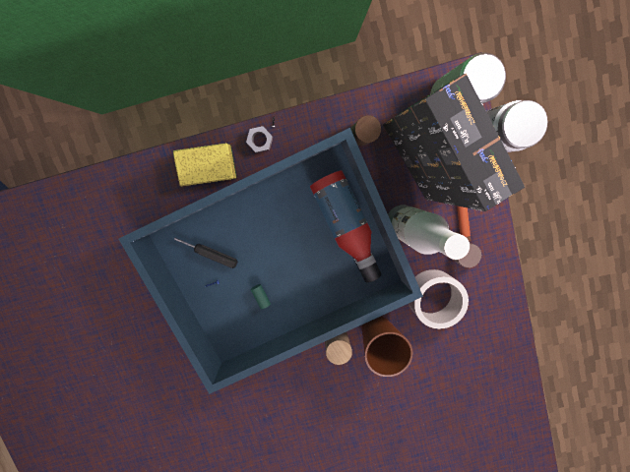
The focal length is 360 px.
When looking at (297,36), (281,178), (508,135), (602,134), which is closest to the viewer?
(508,135)

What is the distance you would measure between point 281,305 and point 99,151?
1.268 metres

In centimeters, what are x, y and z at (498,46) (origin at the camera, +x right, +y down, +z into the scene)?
(76.1, -78.6, 147.9)

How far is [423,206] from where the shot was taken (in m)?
0.645

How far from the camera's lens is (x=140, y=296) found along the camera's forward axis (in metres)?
0.653

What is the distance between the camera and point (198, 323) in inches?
26.01

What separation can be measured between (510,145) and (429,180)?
118 millimetres

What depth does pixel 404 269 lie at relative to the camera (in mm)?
586

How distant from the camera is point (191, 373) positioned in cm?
68.3

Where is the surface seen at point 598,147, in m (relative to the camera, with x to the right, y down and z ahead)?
(1.248, -0.391, 1.566)

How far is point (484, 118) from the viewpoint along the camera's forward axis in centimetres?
41.4

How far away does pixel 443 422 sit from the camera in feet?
2.371

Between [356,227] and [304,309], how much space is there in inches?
7.86

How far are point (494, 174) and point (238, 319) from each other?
1.596ft

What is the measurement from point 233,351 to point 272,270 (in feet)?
0.572

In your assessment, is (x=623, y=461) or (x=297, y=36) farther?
(x=623, y=461)

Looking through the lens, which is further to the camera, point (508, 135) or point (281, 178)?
point (281, 178)

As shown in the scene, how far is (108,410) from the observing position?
0.690 metres

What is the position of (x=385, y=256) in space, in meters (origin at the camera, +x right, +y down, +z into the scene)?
(0.129, 0.037, 0.655)

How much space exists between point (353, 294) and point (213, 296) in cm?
26.0

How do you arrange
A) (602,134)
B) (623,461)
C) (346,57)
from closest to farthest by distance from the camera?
(346,57)
(602,134)
(623,461)

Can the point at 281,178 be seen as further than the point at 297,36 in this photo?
No

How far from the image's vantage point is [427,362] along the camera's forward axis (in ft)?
2.292
